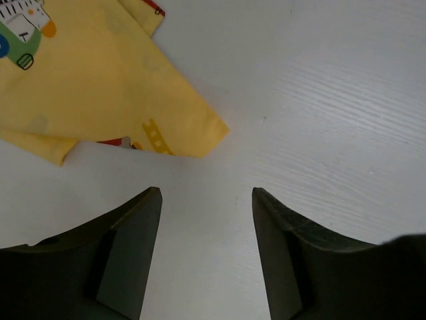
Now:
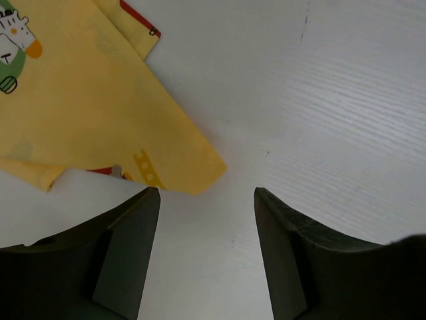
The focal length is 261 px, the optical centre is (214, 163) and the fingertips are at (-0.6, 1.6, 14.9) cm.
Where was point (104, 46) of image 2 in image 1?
[113, 25]
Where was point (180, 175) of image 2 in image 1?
[186, 140]
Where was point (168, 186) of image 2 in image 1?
[175, 151]
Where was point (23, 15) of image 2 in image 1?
out of view
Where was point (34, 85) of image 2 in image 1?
[50, 61]
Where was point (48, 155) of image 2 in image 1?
[62, 127]
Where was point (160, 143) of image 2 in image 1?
[166, 112]
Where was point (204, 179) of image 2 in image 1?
[208, 143]
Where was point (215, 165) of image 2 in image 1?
[219, 128]
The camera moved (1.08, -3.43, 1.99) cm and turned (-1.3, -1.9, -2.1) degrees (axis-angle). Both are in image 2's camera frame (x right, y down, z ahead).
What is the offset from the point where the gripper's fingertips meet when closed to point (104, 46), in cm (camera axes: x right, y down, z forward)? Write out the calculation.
In image 1: (113, 25)
Lens distortion: small
Corrected for the turn = (113, 25) rotated by (1.3, 1.9, 2.1) degrees = (127, 16)
Shift in y = 16 - 46 = -30 px
Pixels from centre = 16 - 163 = -147 px
Depth = (focal length * move down - pixels from centre * move ahead) / shift = (261 * (-3.43) - (-147) * 1.99) / (-30) = (-895.23 - (-292.53)) / (-30) = -602.7 / (-30) = 20.1 cm
Right of the camera ~ -8.6 cm
Down from the camera ~ -9.1 cm
From the fingertips = (right, down, depth) - fingertips = (-8.6, -9.1, 20.1) - (-0.6, 1.6, 14.9) = (-8.0, -10.7, 5.2) cm
Is that point where the fingertips would close? no
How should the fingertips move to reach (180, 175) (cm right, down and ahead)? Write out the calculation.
In image 1: (186, 140)
Lens distortion: small
Corrected for the turn = (186, 140) rotated by (1.3, 1.9, 2.1) degrees = (196, 133)
Shift in y = 133 - 175 = -42 px
Pixels from centre = 133 - 163 = -30 px
Depth = (focal length * move down - pixels from centre * move ahead) / shift = (261 * (-3.43) - (-30) * 1.99) / (-42) = (-895.23 - (-59.7)) / (-42) = -835.53 / (-42) = 19.9 cm
Right of the camera = (x - centre x) * depth / focal length = (180 - 214) * 19.9 / 261 = -2.6 cm
Down from the camera = (y - centre y) * depth / focal length = (175 - 163) * 19.9 / 261 = 0.9 cm
From the fingertips = (right, down, depth) - fingertips = (-2.6, 0.9, 19.9) - (-0.6, 1.6, 14.9) = (-2.0, -0.7, 5.0) cm
Is that point where the fingertips would close? no
